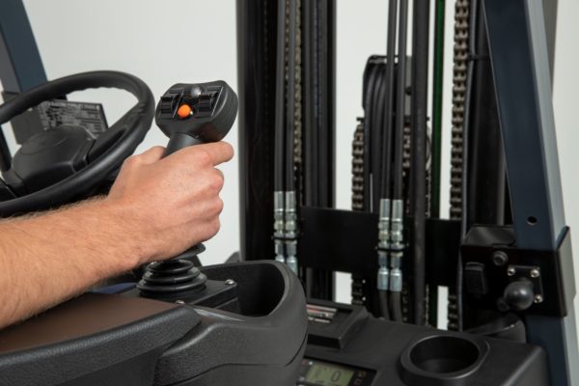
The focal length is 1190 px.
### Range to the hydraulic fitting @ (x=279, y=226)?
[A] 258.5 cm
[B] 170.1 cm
[B] 170.1 cm

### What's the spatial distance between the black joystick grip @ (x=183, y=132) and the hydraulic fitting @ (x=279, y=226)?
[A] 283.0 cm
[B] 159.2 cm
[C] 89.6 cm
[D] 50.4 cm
[D] 50.4 cm

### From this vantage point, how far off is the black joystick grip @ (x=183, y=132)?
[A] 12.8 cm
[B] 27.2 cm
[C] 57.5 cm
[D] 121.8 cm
[D] 121.8 cm

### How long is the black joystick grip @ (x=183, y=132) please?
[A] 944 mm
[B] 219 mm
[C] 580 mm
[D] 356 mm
[B] 219 mm

